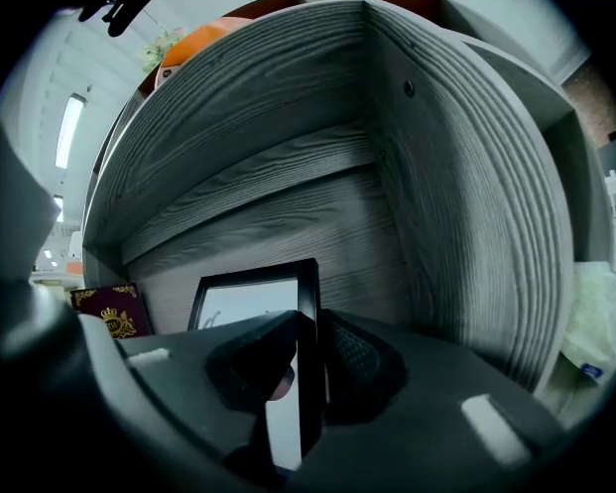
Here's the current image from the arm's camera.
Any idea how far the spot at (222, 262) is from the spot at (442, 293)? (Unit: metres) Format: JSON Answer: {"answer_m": 0.226}
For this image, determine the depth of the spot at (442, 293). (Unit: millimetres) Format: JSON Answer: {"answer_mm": 77}
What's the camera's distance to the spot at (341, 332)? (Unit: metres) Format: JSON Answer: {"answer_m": 0.082}
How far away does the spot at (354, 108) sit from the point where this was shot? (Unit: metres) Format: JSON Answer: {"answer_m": 0.111}
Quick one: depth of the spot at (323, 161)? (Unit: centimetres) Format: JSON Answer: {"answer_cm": 14.1}
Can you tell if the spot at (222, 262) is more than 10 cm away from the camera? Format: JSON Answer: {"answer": true}
